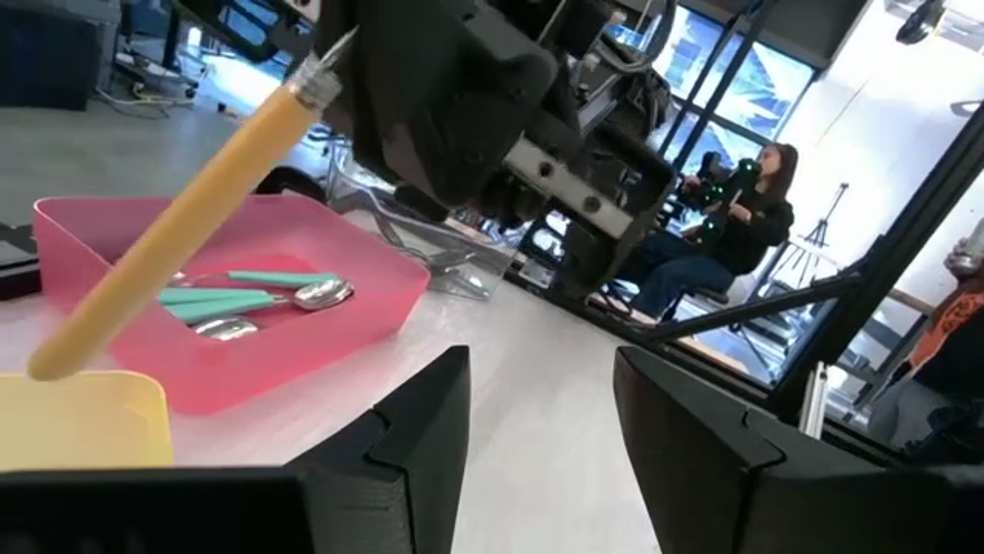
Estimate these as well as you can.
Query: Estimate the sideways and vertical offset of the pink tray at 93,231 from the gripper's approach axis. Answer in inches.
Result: left: 12.3 in, down: 1.4 in
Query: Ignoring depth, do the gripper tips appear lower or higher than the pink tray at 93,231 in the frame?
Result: lower
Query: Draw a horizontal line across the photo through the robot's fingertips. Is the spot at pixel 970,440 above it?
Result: no
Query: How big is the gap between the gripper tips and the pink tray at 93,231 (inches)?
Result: 16.0 in
